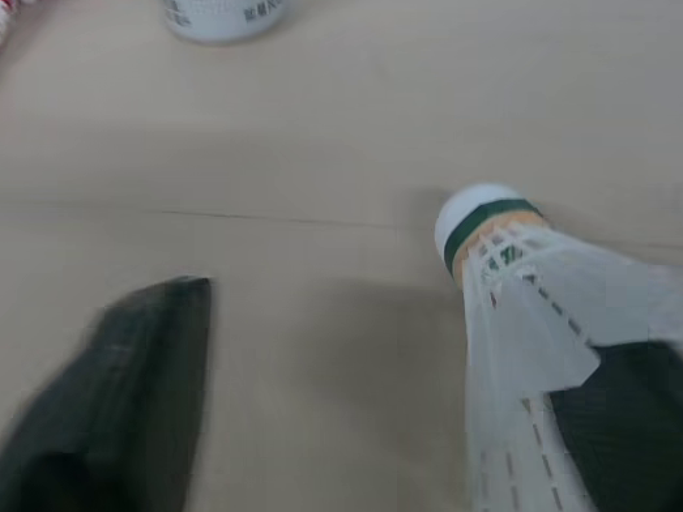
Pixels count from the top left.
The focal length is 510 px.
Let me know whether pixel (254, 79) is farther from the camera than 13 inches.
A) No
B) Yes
A
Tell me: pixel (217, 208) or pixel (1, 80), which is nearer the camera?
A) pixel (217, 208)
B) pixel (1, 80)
A
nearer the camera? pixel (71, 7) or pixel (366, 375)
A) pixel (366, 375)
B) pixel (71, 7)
A
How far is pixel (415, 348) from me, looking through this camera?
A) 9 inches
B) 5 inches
B
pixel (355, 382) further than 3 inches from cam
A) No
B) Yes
B
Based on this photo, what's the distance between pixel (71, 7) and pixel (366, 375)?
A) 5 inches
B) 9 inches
B
